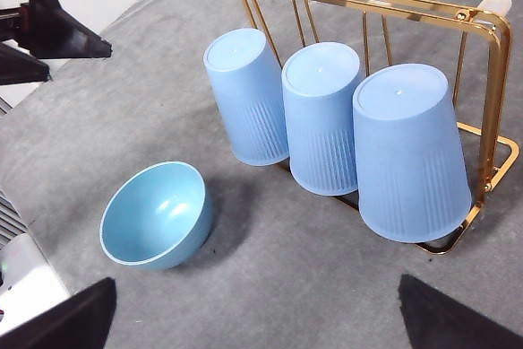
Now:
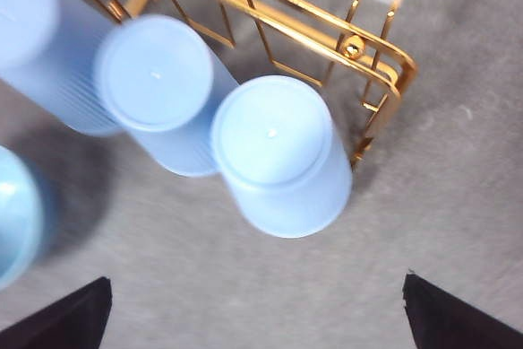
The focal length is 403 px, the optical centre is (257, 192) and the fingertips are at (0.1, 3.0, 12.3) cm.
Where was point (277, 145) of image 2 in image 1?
[403, 99]
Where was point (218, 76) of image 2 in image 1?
[361, 71]
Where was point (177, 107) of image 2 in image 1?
[329, 84]
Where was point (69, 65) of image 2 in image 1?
[262, 87]
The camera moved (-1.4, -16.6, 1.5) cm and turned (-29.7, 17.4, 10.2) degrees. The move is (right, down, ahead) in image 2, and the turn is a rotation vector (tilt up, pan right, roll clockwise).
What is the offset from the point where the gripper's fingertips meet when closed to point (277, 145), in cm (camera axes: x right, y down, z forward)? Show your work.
Match in image 1: (403, 99)
Lens distortion: small
Corrected for the turn = (403, 99) rotated by (29.7, -17.4, -10.2) degrees = (252, -186)
Shift in y = -186 - 145 = -331 px
Pixels from centre = -186 - 192 = -378 px
Depth = (focal length * move down - pixels from centre * move ahead) / shift = (403 * (-16.6) - (-378) * 1.5) / (-331) = (-6689.8 - (-567)) / (-331) = -6122.8 / (-331) = 18.5 cm
Right of the camera = (x - centre x) * depth / focal length = (277 - 257) * 18.5 / 403 = 0.9 cm
Down from the camera = (y - centre y) * depth / focal length = (145 - 192) * 18.5 / 403 = -2.2 cm
From the fingertips = (right, down, depth) - fingertips = (0.9, -2.2, 18.5) - (0.1, 3.0, 12.3) = (0.8, -5.2, 6.2) cm
Would the fingertips close on that exact spot? no
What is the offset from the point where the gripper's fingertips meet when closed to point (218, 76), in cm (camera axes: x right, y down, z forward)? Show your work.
Match in image 1: (361, 71)
Lens distortion: small
Corrected for the turn = (361, 71) rotated by (29.7, -17.4, -10.2) degrees = (195, -235)
Shift in y = -235 - 76 = -311 px
Pixels from centre = -235 - 192 = -427 px
Depth = (focal length * move down - pixels from centre * move ahead) / shift = (403 * (-16.6) - (-427) * 1.5) / (-311) = (-6689.8 - (-640.5)) / (-311) = -6049.3 / (-311) = 19.5 cm
Right of the camera = (x - centre x) * depth / focal length = (218 - 257) * 19.5 / 403 = -1.9 cm
Down from the camera = (y - centre y) * depth / focal length = (76 - 192) * 19.5 / 403 = -5.6 cm
From the fingertips = (right, down, depth) - fingertips = (-1.9, -5.6, 19.5) - (0.1, 3.0, 12.3) = (-2.0, -8.6, 7.2) cm
Would the fingertips close on that exact spot? no
